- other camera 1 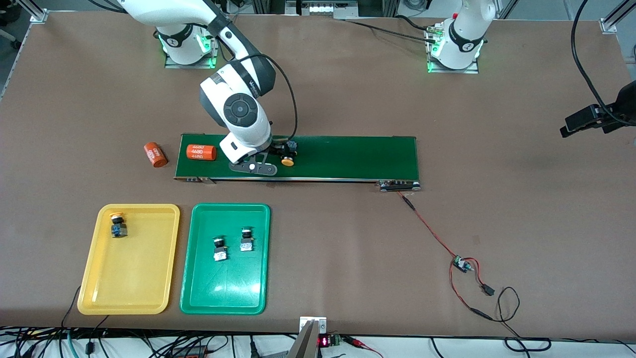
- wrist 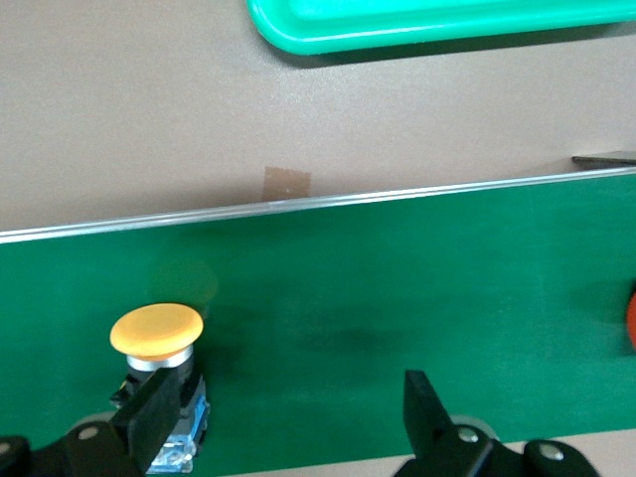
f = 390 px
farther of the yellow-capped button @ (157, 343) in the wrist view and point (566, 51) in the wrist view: point (566, 51) in the wrist view
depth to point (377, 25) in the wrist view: 21 cm
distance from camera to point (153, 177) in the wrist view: 24 cm
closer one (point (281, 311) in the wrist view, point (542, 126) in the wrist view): point (281, 311) in the wrist view
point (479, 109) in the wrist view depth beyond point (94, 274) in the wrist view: 6 cm
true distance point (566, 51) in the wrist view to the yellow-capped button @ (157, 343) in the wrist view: 28 cm
